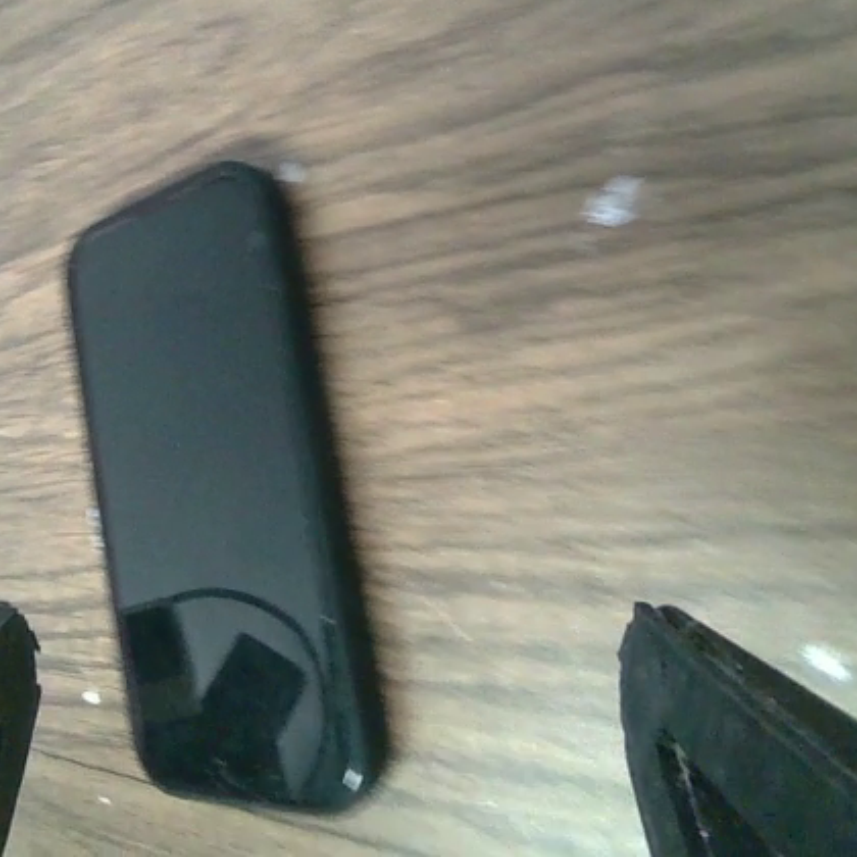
**Question:** From the wrist camera view, how far is the phone at 225,529 from the fingertips? I need it in centimetres.
**Answer:** 9.7 cm.

